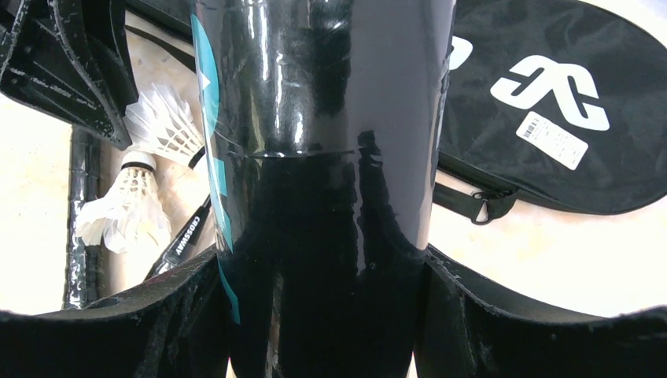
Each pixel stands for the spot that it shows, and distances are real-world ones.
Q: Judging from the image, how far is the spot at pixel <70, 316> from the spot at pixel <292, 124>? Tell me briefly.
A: Around 5.0 cm, point to point.
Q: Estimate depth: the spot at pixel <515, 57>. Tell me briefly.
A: Depth: 34.3 cm.
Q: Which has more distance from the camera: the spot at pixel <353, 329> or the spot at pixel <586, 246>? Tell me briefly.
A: The spot at pixel <586, 246> is further.
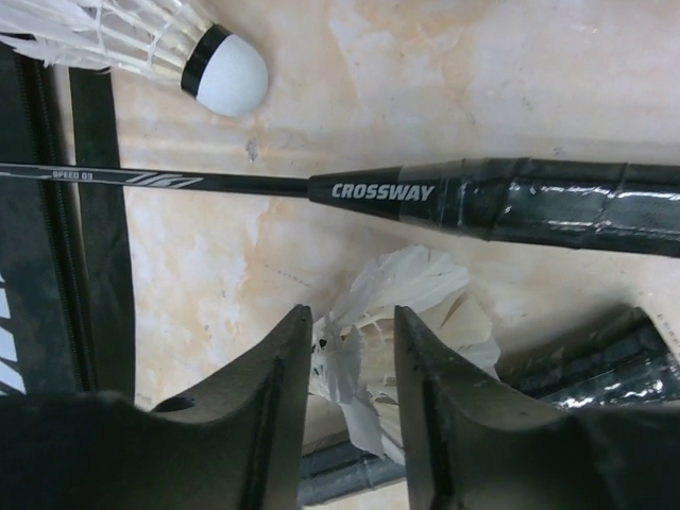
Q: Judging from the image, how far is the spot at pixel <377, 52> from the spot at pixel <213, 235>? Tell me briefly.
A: Around 10.2 cm, point to point.
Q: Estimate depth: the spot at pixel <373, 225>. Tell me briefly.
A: Depth: 17.3 cm.
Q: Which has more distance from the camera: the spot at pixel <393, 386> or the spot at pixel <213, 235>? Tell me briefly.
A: The spot at pixel <213, 235> is further.
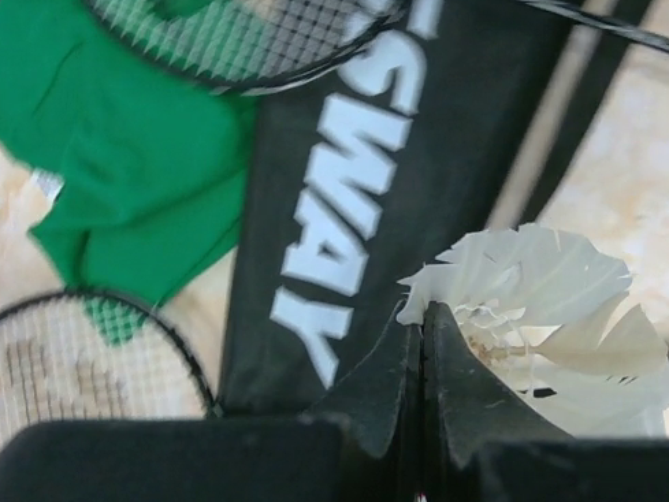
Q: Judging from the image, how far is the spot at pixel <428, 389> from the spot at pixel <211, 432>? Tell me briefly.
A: Around 6.1 cm, point to point.
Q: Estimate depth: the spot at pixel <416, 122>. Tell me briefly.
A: Depth: 32.0 cm.
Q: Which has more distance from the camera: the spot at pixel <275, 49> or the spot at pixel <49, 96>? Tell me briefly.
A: The spot at pixel <49, 96> is further.
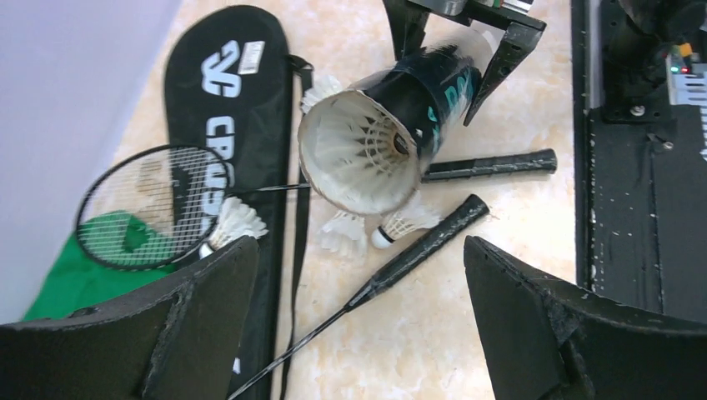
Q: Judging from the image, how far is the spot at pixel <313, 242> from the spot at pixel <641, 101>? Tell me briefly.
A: Around 44.3 cm, point to point.
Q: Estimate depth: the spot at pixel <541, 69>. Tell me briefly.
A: Depth: 49.1 cm.
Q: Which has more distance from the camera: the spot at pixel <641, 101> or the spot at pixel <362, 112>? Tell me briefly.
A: The spot at pixel <641, 101> is further.
